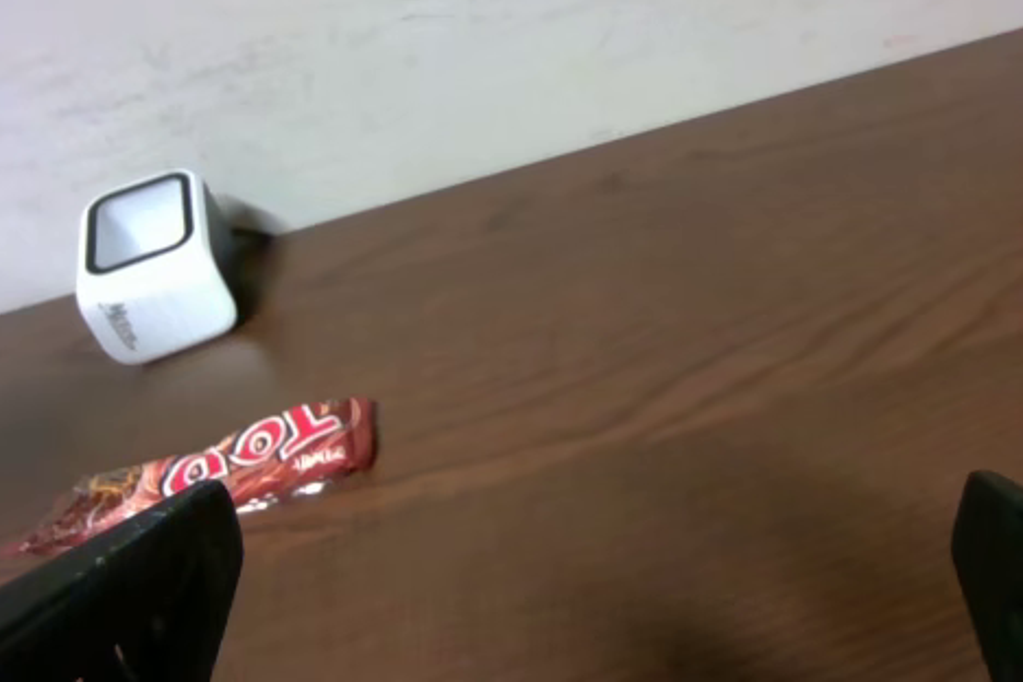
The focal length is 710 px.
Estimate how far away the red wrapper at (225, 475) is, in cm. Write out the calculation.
True size ≈ 19.0 cm
Edges: (15, 547), (375, 425)
Apparent size = sqrt((375 - 15)^2 + (547 - 425)^2) = 380 px
Depth = focal length * true size / apparent size = 710 * 19.0 / 380 = 35.5 cm
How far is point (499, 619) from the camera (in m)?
0.261
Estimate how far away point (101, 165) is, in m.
0.548
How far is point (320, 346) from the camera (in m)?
0.443
